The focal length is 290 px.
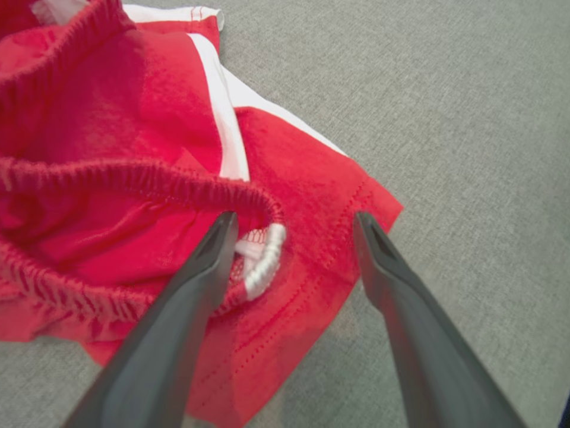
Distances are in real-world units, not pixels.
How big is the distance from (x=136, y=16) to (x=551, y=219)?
26.4 centimetres

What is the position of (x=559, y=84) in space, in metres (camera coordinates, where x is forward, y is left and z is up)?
(0.191, -0.193, 0.090)

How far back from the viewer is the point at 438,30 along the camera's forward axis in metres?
0.198

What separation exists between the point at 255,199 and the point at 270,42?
12.6 centimetres

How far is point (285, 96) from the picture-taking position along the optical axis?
0.541ft

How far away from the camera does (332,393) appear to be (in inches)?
4.44

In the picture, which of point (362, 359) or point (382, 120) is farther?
point (382, 120)

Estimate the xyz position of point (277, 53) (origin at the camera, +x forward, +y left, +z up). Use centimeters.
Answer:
(17.9, 0.5, 10.2)

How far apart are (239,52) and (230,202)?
0.117m

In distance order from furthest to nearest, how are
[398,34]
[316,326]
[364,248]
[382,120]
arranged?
[398,34] → [382,120] → [316,326] → [364,248]

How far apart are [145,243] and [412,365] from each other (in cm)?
9.5

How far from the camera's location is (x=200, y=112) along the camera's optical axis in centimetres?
12.7

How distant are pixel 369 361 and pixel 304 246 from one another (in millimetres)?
53

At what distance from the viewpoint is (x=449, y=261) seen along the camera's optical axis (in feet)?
0.446

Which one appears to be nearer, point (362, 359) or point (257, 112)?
point (362, 359)

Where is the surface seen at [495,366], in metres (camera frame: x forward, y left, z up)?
(0.124, -0.092, -0.067)

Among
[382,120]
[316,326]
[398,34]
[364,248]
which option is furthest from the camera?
[398,34]

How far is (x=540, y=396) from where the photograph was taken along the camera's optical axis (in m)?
0.124

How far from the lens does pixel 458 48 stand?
0.630 ft

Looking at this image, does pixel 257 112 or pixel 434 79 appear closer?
pixel 257 112

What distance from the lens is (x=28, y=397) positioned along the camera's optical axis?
4.14 inches

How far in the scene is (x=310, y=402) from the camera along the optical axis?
0.365 feet

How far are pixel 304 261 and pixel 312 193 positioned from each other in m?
0.028
